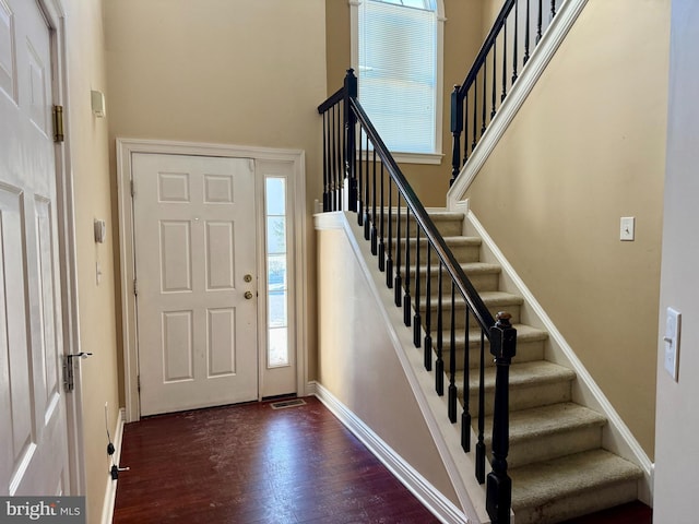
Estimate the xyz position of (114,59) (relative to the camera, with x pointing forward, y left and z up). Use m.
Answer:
(3.20, 1.65, 1.42)

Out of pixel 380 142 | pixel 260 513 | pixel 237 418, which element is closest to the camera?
pixel 260 513

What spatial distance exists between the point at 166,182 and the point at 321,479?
232 cm

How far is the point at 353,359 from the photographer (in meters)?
3.17

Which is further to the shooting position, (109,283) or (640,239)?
(109,283)

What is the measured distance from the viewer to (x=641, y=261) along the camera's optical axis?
230 centimetres

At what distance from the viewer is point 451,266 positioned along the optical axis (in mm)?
2195

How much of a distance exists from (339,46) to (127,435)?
3.78 m

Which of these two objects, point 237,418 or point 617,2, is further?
point 237,418

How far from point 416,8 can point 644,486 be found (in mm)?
4487

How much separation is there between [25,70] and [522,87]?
2.88 m

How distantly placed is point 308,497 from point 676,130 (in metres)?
2.26

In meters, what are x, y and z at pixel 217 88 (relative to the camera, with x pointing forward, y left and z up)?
(3.47, 1.00, 1.31)

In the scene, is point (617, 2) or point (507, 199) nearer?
point (617, 2)

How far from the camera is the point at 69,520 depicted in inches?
44.8

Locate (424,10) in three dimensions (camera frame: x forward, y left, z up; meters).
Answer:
(4.71, -0.77, 2.59)

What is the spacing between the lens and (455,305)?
2.86m

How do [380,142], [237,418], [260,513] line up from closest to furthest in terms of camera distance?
[260,513] < [380,142] < [237,418]

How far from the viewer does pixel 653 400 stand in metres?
2.25

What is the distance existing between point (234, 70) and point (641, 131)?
277 centimetres

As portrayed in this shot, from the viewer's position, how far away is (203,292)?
352cm

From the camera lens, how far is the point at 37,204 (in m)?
1.19

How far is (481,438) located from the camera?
2.04 meters
